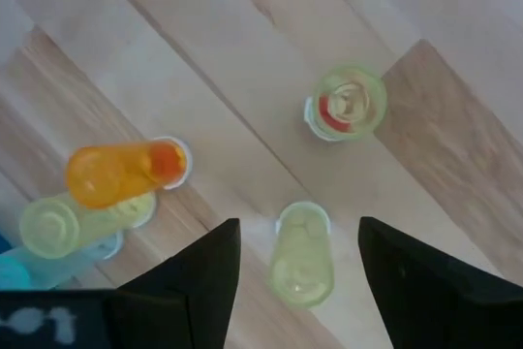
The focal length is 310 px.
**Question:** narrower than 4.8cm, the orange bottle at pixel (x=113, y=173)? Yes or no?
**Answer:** yes

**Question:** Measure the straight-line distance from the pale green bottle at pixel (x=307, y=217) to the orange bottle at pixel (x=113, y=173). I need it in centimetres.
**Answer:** 8.7cm

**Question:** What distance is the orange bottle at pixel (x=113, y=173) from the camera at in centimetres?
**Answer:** 10.7cm

